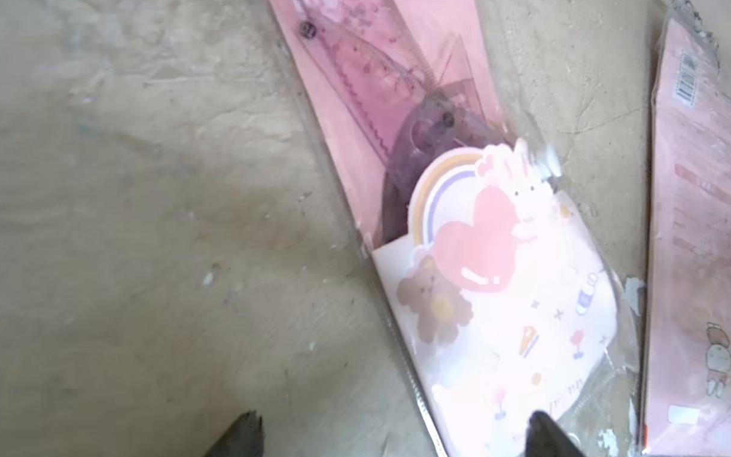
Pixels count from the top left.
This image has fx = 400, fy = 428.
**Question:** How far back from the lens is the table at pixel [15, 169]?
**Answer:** 8.7 cm, roughly.

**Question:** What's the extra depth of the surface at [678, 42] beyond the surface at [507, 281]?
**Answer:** 8.1 cm, approximately.

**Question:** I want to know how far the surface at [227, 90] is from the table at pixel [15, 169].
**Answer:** It comes to 4.6 cm.

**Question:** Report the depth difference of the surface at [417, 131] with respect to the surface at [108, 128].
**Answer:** Something like 3.9 cm.

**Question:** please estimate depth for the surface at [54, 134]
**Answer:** Around 9.0 cm.

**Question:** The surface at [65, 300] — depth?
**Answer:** Depth: 8.9 cm.

